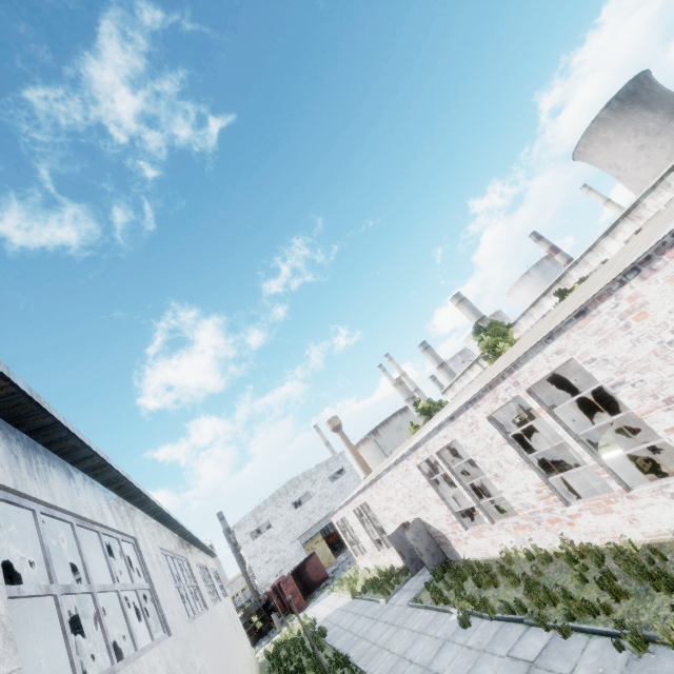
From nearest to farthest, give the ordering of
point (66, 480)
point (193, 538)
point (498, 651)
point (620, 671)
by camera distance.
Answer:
point (66, 480) → point (620, 671) → point (498, 651) → point (193, 538)

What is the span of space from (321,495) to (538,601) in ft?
145

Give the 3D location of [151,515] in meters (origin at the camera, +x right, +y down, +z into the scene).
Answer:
(-5.66, 5.44, 10.27)

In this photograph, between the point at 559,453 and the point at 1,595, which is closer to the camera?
the point at 1,595

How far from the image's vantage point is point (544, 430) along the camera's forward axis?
64.7 feet

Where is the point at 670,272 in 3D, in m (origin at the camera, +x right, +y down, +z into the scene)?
(5.96, -1.16, 6.03)

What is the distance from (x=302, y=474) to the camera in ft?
163

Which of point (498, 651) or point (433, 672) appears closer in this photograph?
point (498, 651)

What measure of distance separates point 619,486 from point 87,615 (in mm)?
18827

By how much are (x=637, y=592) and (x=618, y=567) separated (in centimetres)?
55

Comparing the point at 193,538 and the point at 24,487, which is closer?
the point at 24,487

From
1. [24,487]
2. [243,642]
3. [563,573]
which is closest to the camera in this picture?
[24,487]

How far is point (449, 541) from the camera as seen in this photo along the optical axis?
1561 cm

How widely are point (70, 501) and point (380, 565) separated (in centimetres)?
2506

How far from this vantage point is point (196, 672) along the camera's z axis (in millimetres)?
7395

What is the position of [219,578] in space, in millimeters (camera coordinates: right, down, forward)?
(-9195, 18927, 26391)

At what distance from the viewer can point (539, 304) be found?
4219cm

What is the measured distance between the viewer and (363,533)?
24797 mm

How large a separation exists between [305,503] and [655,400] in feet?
157

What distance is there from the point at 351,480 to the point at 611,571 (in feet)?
152

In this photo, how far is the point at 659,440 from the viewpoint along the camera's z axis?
727 cm

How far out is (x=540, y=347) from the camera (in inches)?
334

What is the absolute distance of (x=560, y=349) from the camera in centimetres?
811
